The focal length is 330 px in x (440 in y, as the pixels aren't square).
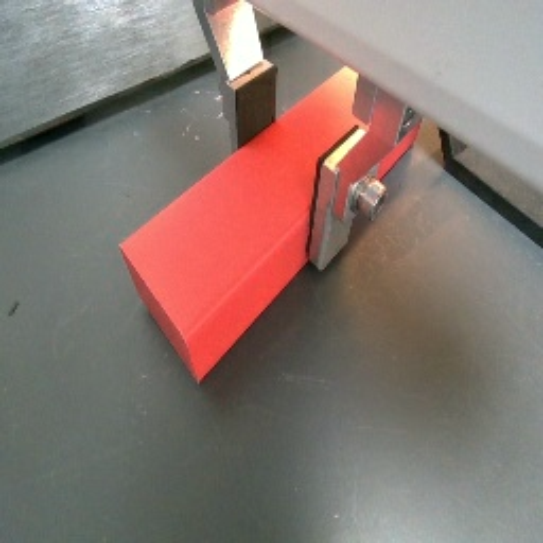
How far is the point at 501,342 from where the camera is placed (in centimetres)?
12.2

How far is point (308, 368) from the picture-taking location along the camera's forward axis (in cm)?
12.0

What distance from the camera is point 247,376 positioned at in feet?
0.392

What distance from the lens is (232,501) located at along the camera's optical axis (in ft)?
0.327

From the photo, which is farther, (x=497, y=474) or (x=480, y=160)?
(x=480, y=160)

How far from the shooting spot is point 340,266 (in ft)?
0.468

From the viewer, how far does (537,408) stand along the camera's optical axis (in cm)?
11.0

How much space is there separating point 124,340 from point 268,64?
0.335 feet

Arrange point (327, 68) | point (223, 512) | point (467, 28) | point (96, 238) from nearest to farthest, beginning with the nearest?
point (467, 28), point (223, 512), point (96, 238), point (327, 68)

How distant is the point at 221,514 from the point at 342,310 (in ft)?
0.229

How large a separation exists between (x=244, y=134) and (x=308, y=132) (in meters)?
0.028

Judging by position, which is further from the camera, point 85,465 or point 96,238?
point 96,238

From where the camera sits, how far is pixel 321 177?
11.3 centimetres

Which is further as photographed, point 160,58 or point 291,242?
point 160,58

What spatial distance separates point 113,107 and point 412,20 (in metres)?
0.204

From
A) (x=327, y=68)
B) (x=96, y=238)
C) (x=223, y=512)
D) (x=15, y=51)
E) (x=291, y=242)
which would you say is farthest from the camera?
(x=327, y=68)

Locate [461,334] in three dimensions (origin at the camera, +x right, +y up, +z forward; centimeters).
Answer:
(7.4, -1.7, 12.4)

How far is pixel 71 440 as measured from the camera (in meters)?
0.110

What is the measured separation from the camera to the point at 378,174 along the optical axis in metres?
0.163

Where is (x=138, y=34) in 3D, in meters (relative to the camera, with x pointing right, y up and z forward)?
(-0.080, 0.114, 0.209)

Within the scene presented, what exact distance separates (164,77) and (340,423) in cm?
19.5

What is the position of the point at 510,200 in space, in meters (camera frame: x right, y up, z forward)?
(0.111, 0.025, 0.148)

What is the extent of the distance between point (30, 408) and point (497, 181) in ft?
0.681
